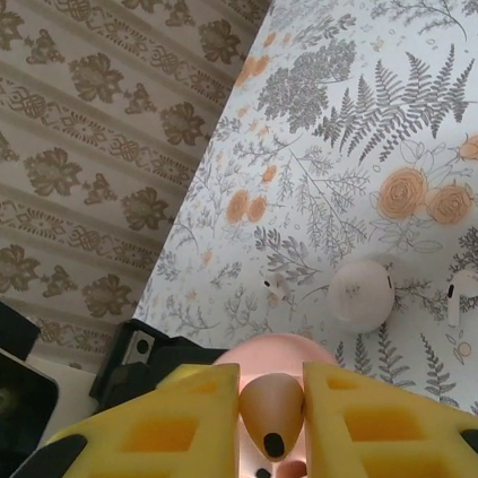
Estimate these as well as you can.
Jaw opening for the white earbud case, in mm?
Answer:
Around 45 mm.
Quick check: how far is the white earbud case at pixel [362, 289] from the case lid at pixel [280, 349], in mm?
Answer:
Around 175 mm.
